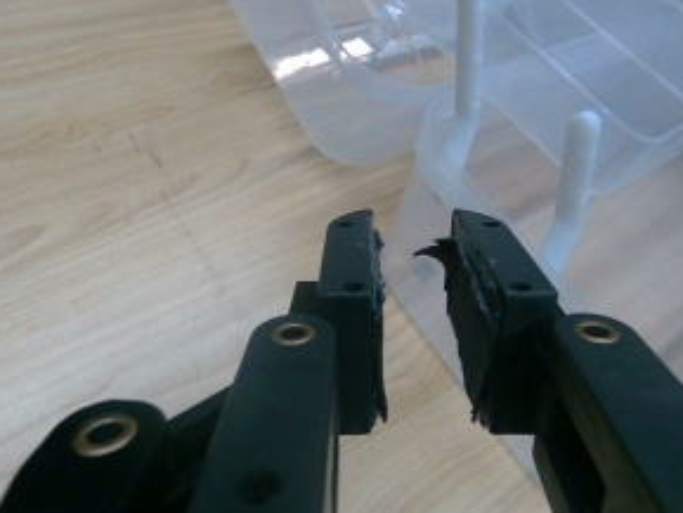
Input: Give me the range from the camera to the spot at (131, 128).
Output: 31.9 cm
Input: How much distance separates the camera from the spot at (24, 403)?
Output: 22.5 cm
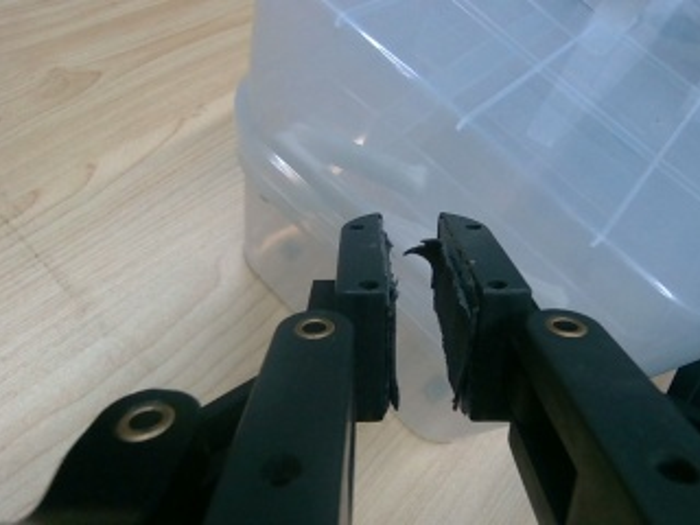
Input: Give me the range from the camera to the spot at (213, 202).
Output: 29.7 cm
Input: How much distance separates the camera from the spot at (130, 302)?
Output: 25.8 cm
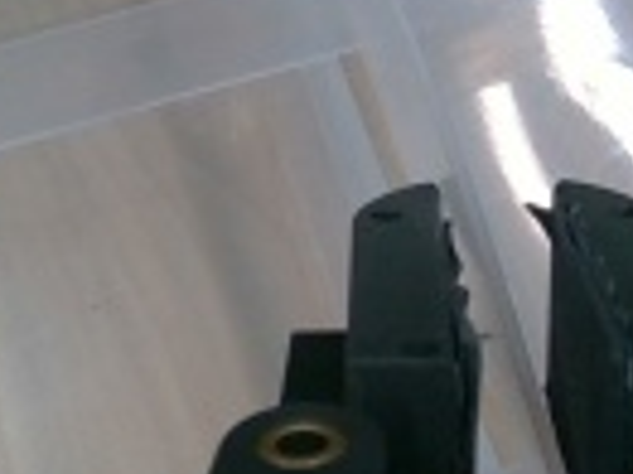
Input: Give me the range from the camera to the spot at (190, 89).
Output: 32.9 cm
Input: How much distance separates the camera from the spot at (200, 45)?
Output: 33.6 cm
